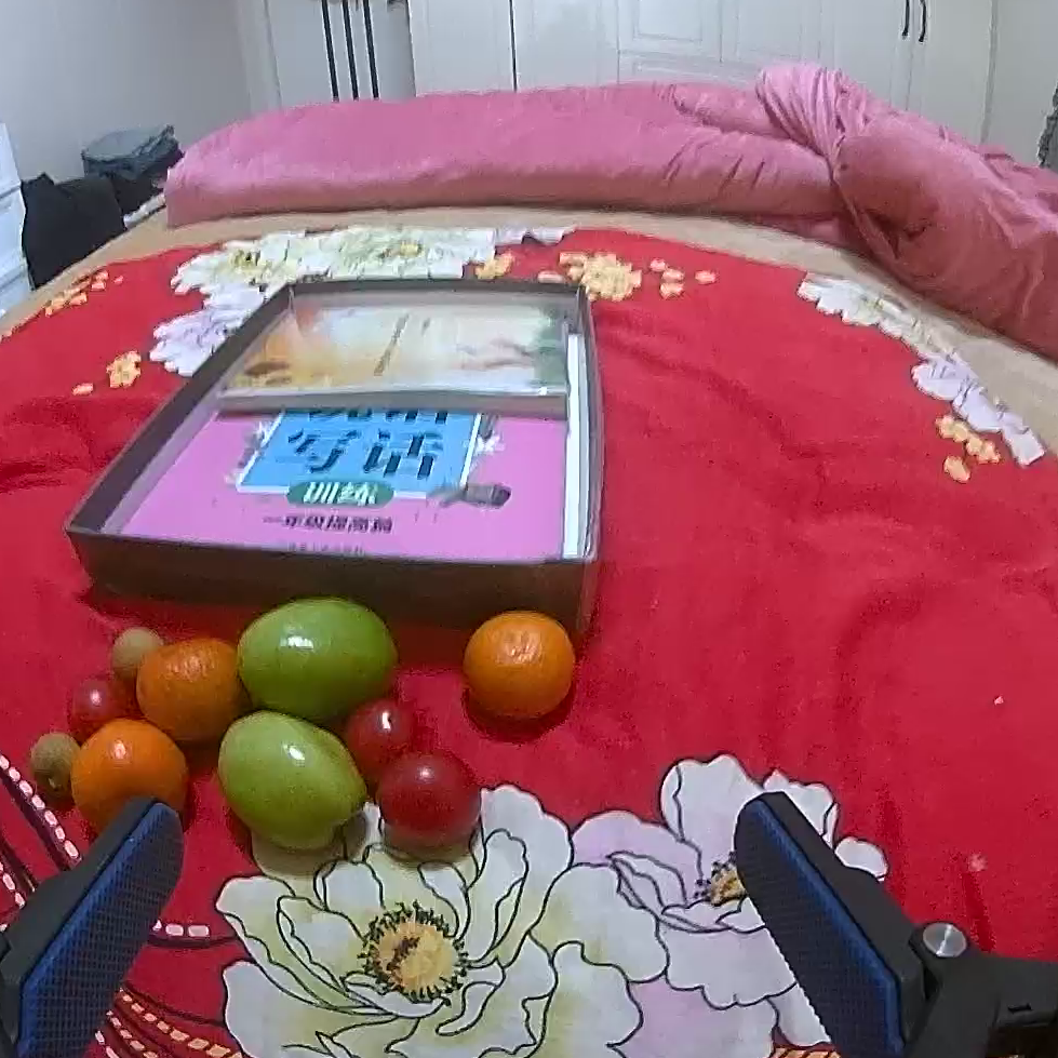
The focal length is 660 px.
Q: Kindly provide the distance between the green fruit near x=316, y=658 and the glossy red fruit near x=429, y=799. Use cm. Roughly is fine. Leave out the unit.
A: 6
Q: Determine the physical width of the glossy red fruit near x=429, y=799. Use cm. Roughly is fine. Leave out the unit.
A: 3
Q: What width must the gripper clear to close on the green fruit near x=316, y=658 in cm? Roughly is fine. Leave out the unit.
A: 5
